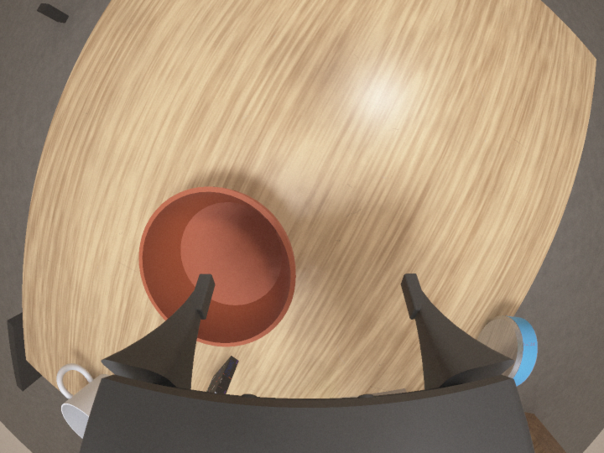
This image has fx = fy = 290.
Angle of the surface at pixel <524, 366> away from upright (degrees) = 80
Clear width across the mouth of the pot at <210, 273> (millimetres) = 131
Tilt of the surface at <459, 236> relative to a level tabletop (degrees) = 0
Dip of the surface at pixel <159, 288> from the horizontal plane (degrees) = 83
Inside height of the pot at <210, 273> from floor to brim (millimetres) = 56
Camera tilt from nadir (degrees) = 9
